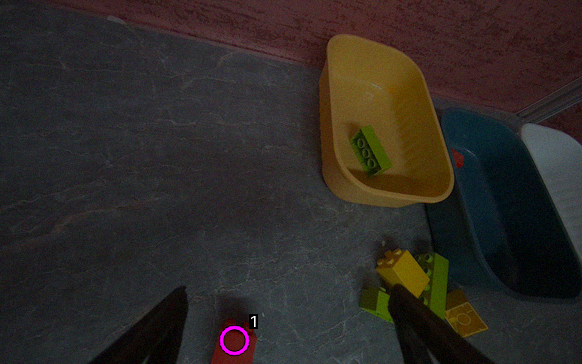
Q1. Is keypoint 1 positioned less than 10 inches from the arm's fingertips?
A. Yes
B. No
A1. A.

